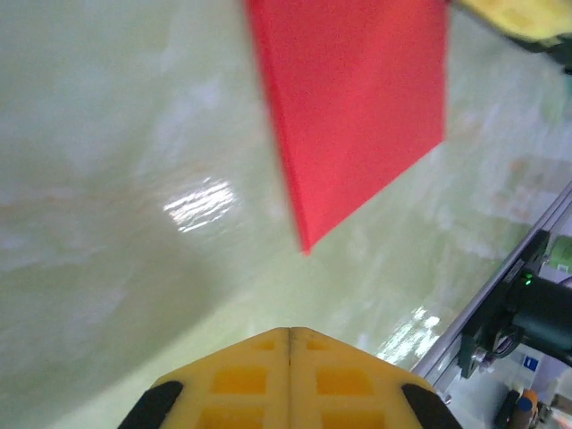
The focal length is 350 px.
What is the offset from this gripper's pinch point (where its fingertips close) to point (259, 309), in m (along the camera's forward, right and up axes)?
(0.020, -0.010, -0.002)

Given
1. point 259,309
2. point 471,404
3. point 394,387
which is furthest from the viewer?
point 471,404

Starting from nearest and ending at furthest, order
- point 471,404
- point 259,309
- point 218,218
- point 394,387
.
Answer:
point 394,387, point 218,218, point 259,309, point 471,404

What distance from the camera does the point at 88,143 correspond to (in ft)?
0.221

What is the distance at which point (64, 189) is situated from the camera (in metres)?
0.067

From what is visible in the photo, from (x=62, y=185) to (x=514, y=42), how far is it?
0.483 ft

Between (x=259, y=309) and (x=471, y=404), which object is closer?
(x=259, y=309)

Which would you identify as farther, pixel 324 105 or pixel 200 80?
pixel 324 105

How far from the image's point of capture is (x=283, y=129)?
0.099 meters

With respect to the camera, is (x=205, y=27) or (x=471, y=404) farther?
(x=471, y=404)

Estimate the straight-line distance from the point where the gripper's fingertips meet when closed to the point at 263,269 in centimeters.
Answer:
2.1

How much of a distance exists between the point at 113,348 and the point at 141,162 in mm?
45

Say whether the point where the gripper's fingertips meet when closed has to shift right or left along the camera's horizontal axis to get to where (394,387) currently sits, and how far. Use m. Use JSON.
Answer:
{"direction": "right", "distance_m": 0.018}

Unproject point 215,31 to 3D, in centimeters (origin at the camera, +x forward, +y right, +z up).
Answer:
(7.8, -1.6, 4.1)

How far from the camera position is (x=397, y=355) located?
213mm

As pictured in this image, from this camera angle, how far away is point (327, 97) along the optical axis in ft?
0.352

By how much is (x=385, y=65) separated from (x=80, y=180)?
0.103 m

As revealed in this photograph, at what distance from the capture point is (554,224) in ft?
1.498

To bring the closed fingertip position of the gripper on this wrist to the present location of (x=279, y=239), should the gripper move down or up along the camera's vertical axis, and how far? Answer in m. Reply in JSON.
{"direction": "up", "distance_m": 0.022}

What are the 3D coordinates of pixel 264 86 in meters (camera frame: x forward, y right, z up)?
(0.091, -0.005, 0.033)

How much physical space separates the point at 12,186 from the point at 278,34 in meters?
0.068

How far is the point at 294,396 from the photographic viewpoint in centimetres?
6.0

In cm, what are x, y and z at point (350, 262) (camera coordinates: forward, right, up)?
(14.5, 2.7, -2.0)

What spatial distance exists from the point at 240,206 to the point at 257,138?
19mm

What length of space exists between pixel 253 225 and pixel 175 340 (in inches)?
1.50

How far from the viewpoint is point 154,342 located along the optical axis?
91mm

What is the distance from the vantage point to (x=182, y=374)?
0.067 metres
